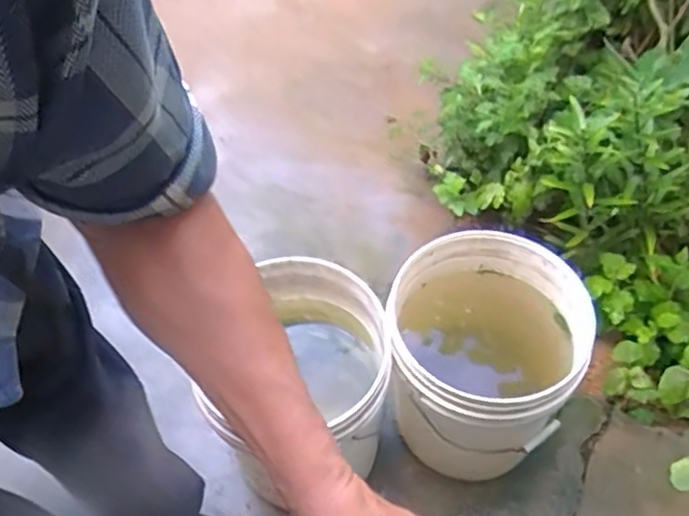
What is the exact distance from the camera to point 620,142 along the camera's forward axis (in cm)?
101.6

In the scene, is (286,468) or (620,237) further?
(620,237)

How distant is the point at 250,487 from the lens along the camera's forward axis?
3.879 feet

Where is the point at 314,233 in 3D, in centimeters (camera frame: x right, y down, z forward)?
(-7.5, -6.1, 156.6)

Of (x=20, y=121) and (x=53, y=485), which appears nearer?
(x=20, y=121)

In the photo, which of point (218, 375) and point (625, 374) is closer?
point (218, 375)

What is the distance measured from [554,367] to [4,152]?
3.129 feet

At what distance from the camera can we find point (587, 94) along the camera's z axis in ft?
4.06

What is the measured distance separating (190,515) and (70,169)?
910 mm

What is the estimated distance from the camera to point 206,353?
15.66 inches

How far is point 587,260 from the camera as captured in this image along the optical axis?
4.033 feet

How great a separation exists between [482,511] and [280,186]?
0.92 meters

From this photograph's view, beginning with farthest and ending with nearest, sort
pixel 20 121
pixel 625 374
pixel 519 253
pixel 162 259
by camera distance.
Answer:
pixel 625 374, pixel 519 253, pixel 162 259, pixel 20 121

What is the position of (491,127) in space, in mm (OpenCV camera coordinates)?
(286, -254, 1223)

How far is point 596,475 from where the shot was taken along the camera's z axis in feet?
3.82

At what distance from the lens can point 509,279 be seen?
1063 millimetres

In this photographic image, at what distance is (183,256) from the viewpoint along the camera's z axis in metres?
0.38

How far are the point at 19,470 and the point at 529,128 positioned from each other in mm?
1078

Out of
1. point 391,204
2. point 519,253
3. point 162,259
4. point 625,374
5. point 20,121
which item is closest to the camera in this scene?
point 20,121

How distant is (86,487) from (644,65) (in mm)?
1129

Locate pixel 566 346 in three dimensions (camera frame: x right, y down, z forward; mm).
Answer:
(358, 143, 1015)

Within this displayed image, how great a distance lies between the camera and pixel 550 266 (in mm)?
999

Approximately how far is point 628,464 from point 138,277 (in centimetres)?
108.5
